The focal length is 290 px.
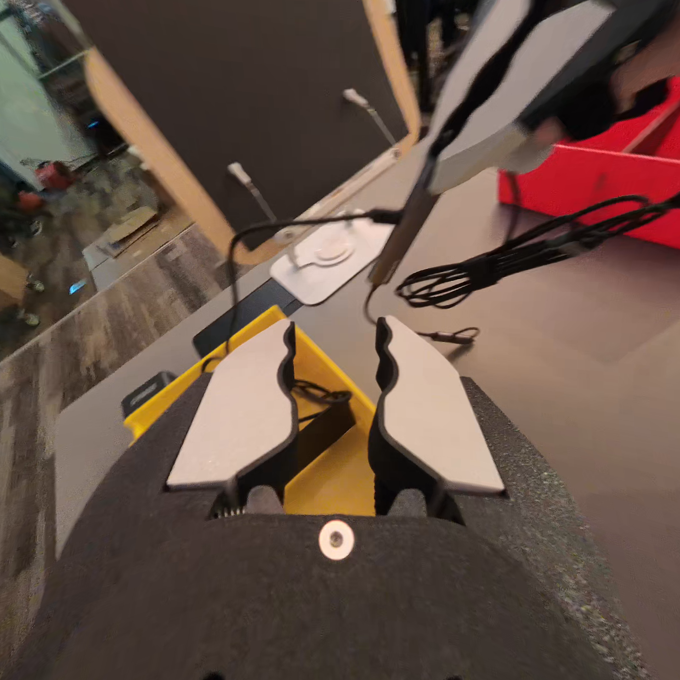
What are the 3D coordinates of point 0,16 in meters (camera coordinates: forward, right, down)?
(3.807, -4.525, -4.317)

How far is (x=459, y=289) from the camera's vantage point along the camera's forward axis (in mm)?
216

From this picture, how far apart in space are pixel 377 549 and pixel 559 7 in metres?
0.239

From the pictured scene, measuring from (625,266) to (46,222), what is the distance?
238.15 inches

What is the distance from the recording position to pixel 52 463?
1455mm

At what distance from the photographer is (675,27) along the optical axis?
116mm

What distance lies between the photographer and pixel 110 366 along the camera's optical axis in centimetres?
174.5

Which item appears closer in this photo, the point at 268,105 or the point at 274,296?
the point at 268,105

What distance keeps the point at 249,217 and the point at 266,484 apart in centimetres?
34.2

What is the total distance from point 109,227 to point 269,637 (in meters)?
4.214

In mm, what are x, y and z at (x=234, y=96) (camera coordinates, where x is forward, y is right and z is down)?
(305, -112, -260)

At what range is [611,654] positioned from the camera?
4.1 cm

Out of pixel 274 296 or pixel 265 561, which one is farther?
pixel 274 296

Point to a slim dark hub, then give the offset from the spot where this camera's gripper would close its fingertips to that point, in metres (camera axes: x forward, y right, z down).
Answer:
(401,228), offset (0.060, 0.045, -0.072)

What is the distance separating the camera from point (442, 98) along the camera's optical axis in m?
0.171

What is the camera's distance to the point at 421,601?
43mm

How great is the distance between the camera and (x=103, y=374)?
172.7 centimetres

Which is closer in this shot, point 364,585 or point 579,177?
point 364,585
